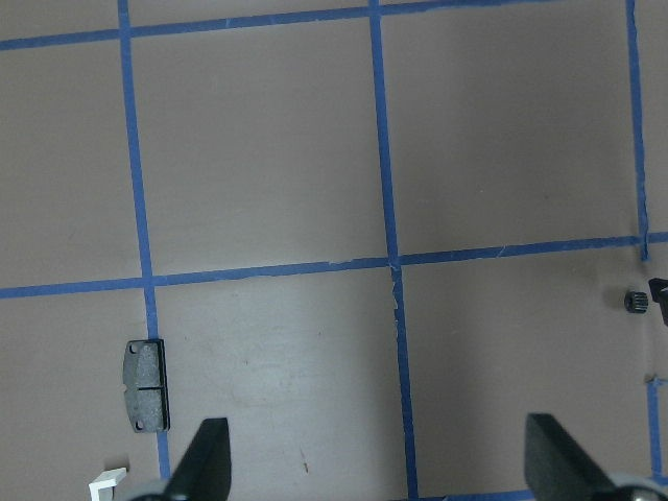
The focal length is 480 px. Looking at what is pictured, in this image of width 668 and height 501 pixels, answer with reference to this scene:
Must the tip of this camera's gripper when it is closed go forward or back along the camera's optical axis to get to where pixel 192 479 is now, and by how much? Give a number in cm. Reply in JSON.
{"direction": "back", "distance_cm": 4.9}

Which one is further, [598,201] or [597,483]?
[598,201]

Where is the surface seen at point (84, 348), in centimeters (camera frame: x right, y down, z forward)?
(-24.6, 9.3, 47.0)

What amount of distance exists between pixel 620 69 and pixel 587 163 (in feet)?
0.311

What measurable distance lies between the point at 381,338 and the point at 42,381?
33.4cm

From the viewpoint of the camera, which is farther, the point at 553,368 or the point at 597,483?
the point at 553,368

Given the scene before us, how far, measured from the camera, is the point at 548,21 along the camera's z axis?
1.510 ft

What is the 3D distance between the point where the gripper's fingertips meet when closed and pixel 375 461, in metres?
0.347

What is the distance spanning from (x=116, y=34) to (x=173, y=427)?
0.382 metres

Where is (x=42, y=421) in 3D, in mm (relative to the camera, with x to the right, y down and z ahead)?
(-288, 165, 472)

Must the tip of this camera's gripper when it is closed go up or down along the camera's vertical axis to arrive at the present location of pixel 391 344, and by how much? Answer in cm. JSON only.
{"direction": "down", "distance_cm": 3.2}

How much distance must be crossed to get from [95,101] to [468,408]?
0.466m

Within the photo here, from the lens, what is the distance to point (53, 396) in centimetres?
47.2

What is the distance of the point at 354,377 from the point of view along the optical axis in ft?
1.545

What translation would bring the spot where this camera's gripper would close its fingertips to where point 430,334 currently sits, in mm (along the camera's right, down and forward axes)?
(79, 22, 309)

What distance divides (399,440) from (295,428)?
4.00 inches

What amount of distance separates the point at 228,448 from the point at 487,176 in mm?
389

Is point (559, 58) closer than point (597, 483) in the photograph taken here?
No

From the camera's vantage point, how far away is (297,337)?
470mm

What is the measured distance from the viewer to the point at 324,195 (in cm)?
46.6

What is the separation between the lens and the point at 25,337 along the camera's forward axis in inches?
18.51

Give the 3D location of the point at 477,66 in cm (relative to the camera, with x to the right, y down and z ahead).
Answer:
(13.4, -17.8, 46.2)

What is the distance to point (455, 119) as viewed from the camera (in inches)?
18.25

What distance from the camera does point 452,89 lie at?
46.3 centimetres

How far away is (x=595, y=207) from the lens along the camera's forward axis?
466 mm
